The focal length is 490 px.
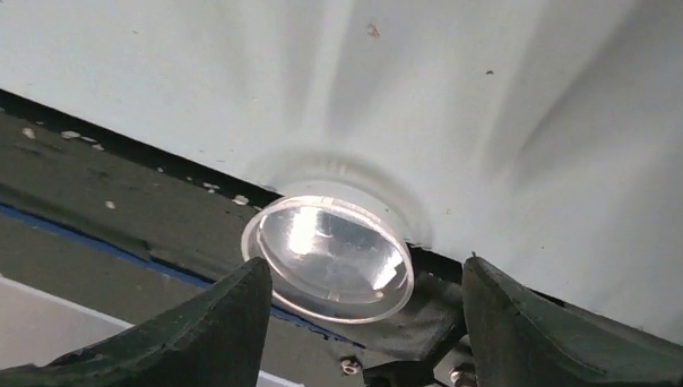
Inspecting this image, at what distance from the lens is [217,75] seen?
0.15 metres

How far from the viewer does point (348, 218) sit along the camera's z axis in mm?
177

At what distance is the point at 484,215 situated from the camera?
161 millimetres

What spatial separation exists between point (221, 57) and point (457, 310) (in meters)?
0.13

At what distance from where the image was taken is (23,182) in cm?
20.9

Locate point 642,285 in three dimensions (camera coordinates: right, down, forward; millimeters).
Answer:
(105, 32, 162)

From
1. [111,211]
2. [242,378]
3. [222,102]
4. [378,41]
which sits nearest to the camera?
[242,378]

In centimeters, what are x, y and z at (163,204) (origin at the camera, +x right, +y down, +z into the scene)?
(-7.0, 0.4, 19.5)

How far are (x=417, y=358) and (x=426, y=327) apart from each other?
23mm

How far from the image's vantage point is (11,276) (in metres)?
0.26

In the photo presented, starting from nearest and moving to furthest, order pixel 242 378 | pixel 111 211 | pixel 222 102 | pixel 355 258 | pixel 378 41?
1. pixel 242 378
2. pixel 378 41
3. pixel 222 102
4. pixel 355 258
5. pixel 111 211

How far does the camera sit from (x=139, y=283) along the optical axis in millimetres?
232

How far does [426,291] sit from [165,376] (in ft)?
0.43

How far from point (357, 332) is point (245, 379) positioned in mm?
107

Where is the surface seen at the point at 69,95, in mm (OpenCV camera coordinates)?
(-94, -34, 174)

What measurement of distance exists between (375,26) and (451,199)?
0.203 ft

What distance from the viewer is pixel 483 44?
0.409 ft

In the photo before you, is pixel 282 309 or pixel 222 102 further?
pixel 282 309

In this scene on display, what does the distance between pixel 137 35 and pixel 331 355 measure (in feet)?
0.52

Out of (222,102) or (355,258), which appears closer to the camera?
(222,102)

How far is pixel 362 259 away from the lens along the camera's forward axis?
18.5 cm

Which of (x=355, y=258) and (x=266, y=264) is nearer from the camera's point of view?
(x=266, y=264)

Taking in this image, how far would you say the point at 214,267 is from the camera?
0.700ft
